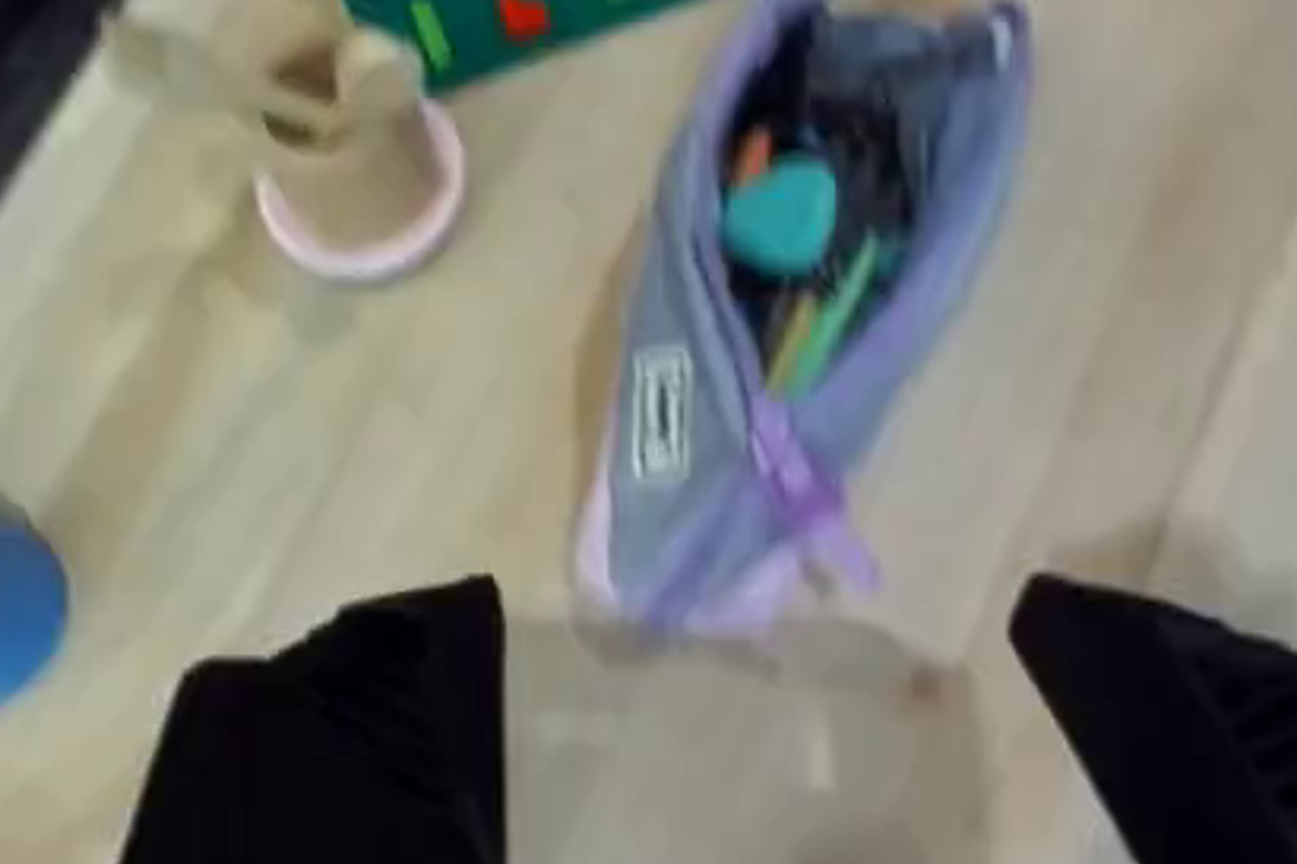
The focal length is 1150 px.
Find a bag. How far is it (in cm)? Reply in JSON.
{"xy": [713, 511], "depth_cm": 32.5}
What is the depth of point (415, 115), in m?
0.391
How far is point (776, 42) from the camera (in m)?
0.363
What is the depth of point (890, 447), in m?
0.404
